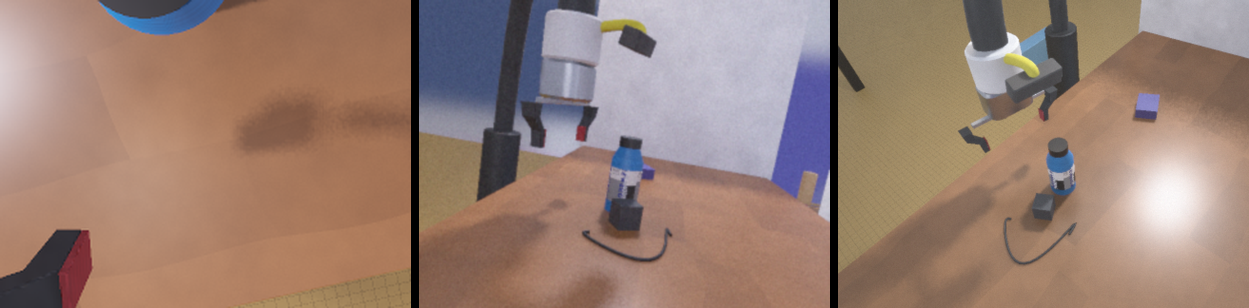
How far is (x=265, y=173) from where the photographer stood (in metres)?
0.22

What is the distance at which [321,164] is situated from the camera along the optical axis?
0.710ft

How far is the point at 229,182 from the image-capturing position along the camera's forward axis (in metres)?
0.22

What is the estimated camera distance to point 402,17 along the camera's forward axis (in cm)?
19.3

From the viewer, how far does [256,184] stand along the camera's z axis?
0.22 meters

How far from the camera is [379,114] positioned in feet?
0.68

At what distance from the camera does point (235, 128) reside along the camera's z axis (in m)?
0.21

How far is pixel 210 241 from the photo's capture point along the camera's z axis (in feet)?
0.76

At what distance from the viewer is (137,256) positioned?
0.24m
